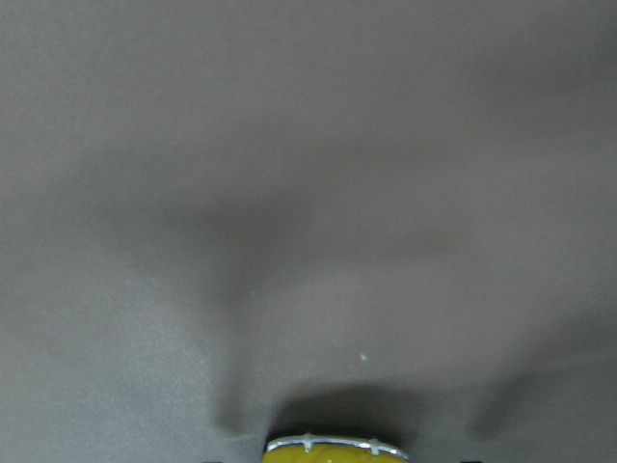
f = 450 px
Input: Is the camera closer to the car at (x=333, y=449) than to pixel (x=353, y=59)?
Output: No
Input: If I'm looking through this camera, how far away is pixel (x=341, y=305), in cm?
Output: About 11.7 centimeters
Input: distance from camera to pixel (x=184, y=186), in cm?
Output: About 9.8 centimeters
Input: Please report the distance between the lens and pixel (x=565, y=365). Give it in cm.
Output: About 13.0 centimeters
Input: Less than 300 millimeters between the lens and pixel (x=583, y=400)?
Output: Yes
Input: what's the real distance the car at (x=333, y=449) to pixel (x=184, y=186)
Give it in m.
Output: About 0.091 meters
